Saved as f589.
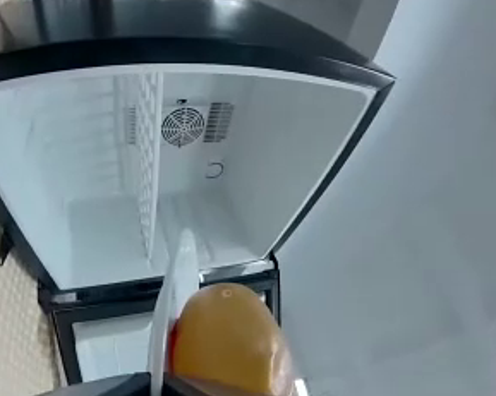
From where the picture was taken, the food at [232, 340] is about 4.5 in away.
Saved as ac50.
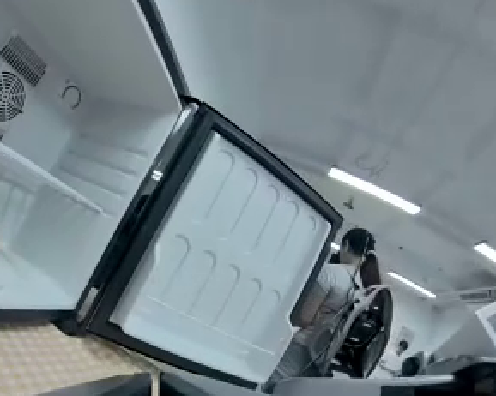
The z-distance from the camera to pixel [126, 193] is 16.5 in.
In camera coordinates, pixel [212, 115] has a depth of 18.8 in.
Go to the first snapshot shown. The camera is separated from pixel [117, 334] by 14.3 in.
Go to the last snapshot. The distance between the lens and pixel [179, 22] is 64.5 in.
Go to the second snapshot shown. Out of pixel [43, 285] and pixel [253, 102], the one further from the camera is pixel [253, 102].
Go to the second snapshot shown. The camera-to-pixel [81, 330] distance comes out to 13.2 in.
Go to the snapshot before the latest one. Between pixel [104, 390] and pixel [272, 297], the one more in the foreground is pixel [104, 390].
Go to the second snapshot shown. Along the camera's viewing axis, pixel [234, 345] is 18.2 in out.
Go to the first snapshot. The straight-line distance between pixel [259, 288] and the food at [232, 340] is 17.0 in.
